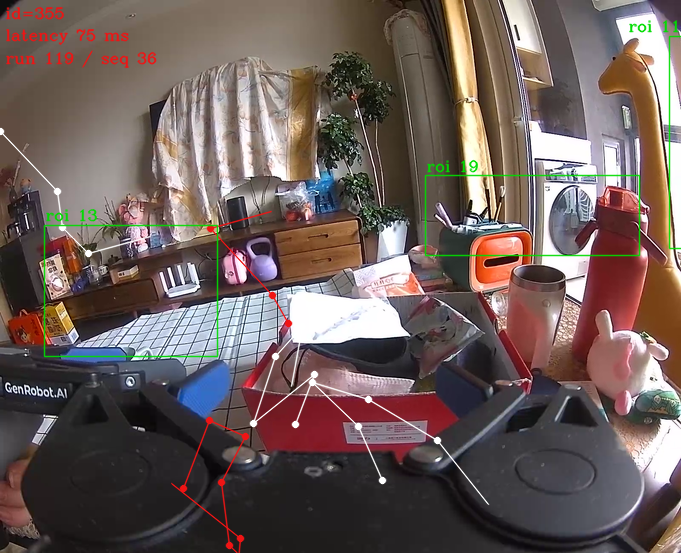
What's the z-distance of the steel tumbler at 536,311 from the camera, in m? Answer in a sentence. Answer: From the viewpoint of this photo, the steel tumbler at 536,311 is 0.35m away.
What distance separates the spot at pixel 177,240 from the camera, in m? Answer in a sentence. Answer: From the viewpoint of this photo, the spot at pixel 177,240 is 1.91m away.
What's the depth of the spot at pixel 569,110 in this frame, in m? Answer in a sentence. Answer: The depth at the spot at pixel 569,110 is 1.53m.
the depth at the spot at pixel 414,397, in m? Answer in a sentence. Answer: Judging by eye, the spot at pixel 414,397 is 0.25m from the camera.
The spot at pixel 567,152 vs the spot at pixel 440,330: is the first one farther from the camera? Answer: yes
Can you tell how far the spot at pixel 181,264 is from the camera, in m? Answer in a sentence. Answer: The spot at pixel 181,264 is at a depth of 1.91m.
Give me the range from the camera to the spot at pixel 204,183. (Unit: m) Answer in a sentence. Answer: Along the camera's viewing axis, the spot at pixel 204,183 is 1.80m out.
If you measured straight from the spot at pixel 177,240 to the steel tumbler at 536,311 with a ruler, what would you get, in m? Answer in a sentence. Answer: The spot at pixel 177,240 and the steel tumbler at 536,311 are 2.06m apart.
